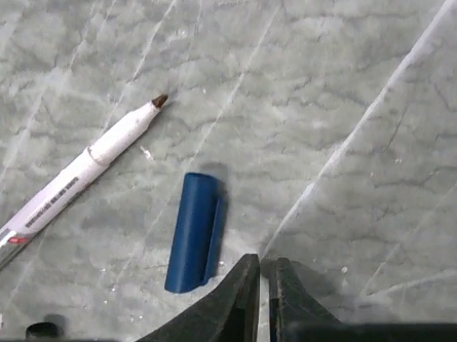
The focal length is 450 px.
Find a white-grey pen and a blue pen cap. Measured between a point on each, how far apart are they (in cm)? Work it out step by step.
White-grey pen: at (48, 202), depth ≈ 16.5 cm
Blue pen cap: at (194, 234), depth ≈ 14.8 cm
Gap across the image ≈ 5.9 cm
Depth gap = 16.5 − 14.8 = 1.7 cm
Distance = √(gap across the image² + depth gap²) = √(5.9² + 1.7²) = 6.1 cm
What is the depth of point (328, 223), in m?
0.147
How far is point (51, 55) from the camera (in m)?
0.162
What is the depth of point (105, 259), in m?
0.171
